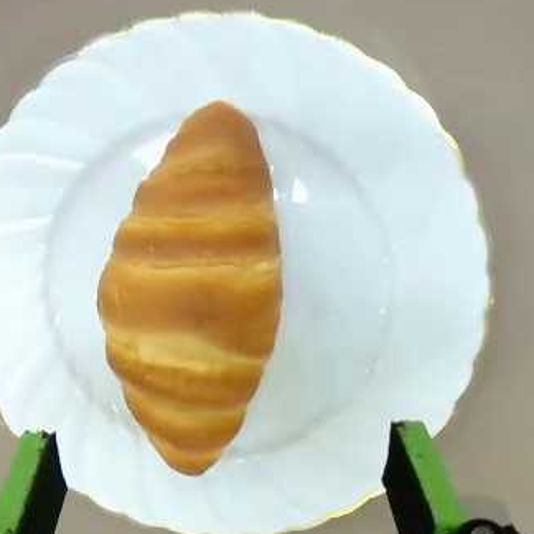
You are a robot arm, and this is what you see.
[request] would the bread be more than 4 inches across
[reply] no
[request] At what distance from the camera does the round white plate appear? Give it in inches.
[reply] 8.6 inches
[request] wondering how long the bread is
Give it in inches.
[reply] 4.9 inches
